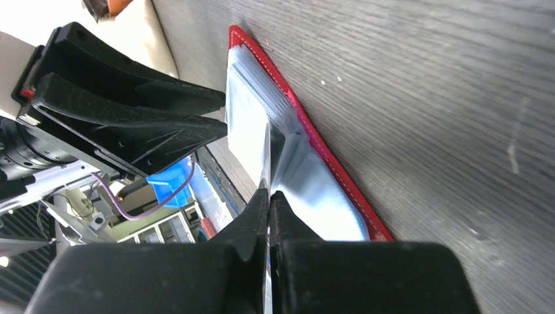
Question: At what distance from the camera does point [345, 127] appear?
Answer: 128 millimeters

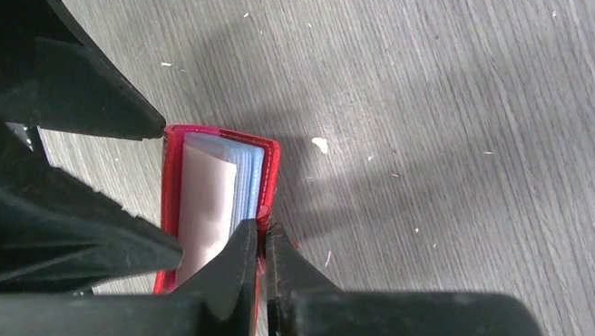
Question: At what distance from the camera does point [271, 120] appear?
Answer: 222 millimeters

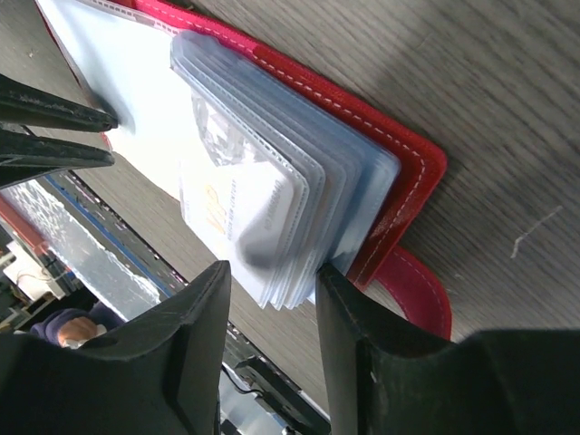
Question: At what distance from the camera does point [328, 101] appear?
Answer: 96 millimeters

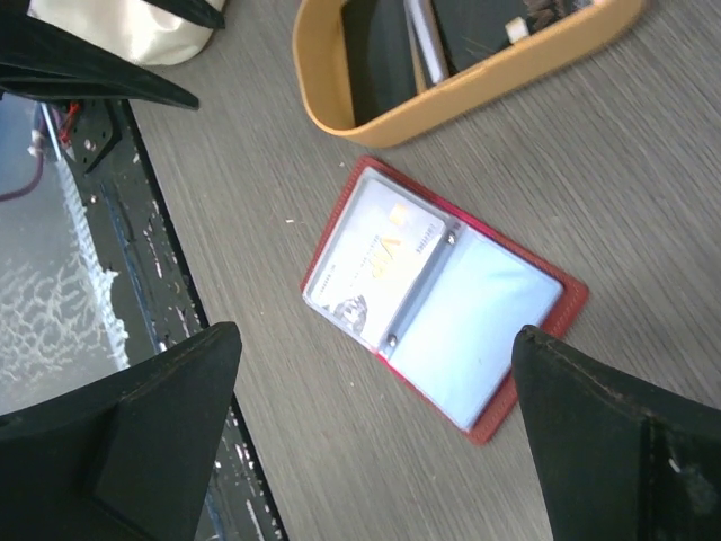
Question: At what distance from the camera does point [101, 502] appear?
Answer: 80 millimeters

